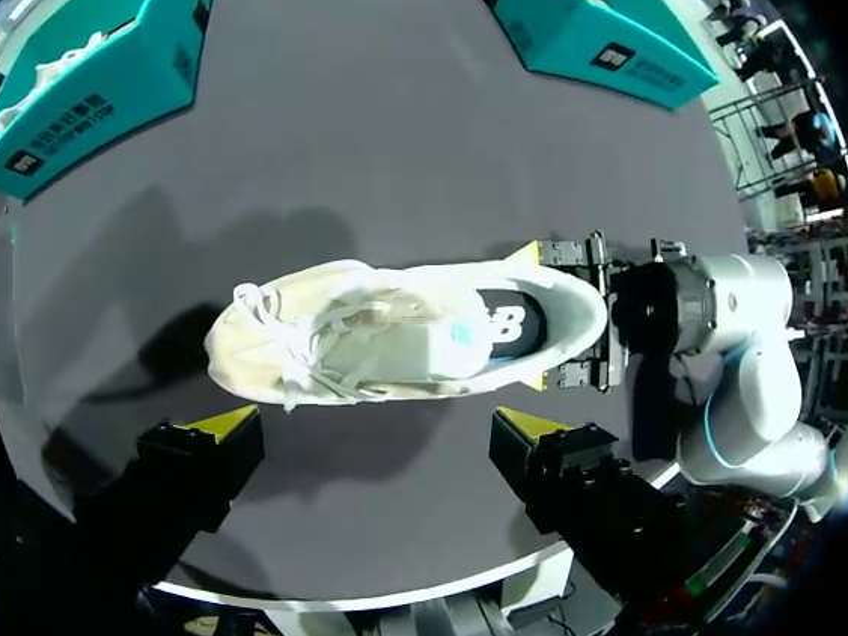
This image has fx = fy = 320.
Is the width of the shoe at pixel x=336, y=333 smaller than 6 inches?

Yep

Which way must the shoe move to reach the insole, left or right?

Right

